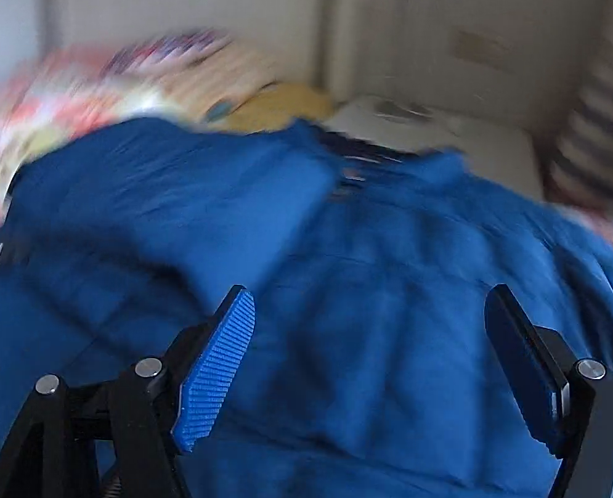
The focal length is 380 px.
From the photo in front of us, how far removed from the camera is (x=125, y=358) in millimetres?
183

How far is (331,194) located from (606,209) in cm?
62.8

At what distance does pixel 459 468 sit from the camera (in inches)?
5.51

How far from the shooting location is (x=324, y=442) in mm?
154

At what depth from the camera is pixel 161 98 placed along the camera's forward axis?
506 millimetres

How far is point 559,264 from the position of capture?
21.9cm

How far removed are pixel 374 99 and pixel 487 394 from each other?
961mm

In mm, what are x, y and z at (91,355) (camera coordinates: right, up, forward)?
(-123, -63, 186)

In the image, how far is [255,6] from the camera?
3.237 feet

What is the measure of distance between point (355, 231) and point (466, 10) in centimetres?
87.7

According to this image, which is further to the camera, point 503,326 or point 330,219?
point 330,219

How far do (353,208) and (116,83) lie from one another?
1.457 ft

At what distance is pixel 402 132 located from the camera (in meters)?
0.826

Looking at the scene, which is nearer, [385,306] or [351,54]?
[385,306]

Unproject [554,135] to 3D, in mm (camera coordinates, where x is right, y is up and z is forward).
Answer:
(684, 303, 863)

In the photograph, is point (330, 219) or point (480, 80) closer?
point (330, 219)

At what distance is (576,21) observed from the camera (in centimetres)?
65.6

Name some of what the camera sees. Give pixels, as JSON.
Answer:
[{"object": "white bedside table", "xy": [457, 139]}]
